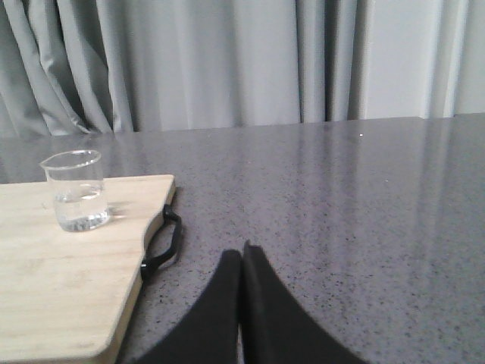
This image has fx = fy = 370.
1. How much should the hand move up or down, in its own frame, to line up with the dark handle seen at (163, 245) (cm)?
10.7 cm down
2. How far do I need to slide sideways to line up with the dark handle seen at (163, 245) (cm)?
7.2 cm left
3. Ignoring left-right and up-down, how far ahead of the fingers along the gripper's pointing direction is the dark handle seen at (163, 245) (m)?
around 0.193 m
